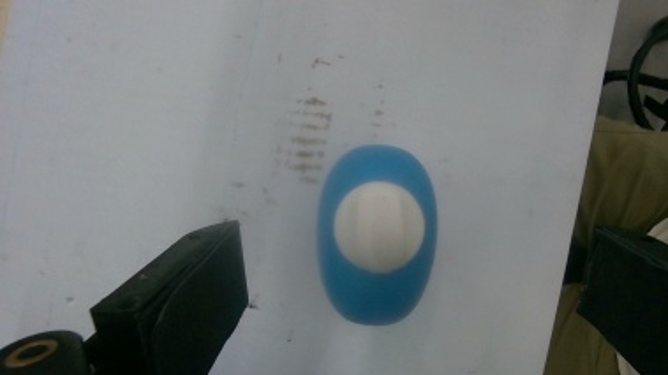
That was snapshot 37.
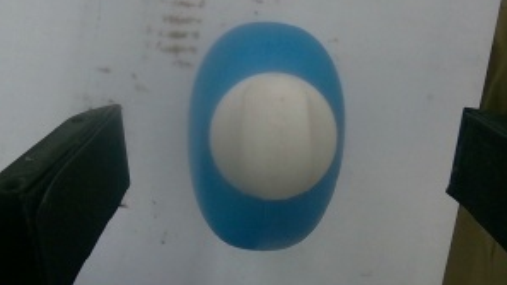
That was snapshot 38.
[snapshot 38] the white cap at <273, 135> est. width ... 3.2 cm
